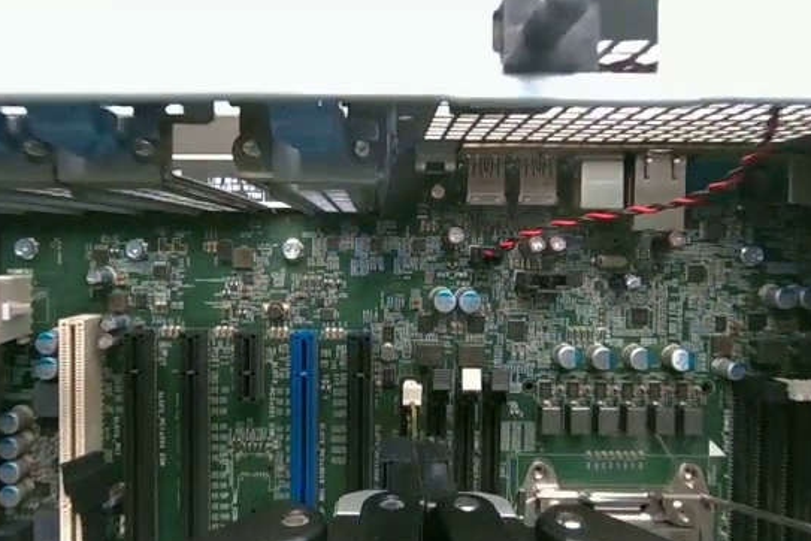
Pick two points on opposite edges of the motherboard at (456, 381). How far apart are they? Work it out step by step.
Physical size ≈ 29.6 cm
Edge pixels: (6, 392), (789, 373)
Size in the image = √((789 − 6)² + (392 − 373)²) = 783 px
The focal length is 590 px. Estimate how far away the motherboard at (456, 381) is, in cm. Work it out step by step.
Distance from the camera = focal length × physical size / size in the image = 590 × 29.6 / 783 = 22.3 cm
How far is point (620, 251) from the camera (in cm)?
22.0
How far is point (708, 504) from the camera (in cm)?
21.8
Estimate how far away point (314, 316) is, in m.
0.221
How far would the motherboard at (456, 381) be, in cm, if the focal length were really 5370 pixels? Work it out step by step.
Distance from the camera = focal length × physical size / size in the image = 5370 × 29.6 / 783 = 203.0 cm
